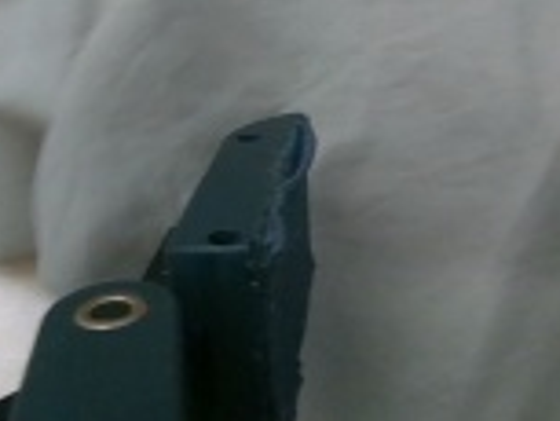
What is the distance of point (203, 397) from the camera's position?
85mm

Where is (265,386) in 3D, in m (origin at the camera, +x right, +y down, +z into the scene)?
(-0.001, 0.018, 0.085)

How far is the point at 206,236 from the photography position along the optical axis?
0.084 m

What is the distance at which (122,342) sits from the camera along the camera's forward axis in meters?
0.073

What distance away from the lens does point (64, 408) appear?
66 mm

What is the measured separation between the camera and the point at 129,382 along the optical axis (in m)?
0.069

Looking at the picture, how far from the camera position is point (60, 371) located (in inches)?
2.76

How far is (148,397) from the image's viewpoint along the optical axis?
0.067m

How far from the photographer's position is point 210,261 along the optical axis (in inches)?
3.19

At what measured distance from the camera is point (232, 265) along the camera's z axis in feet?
0.265
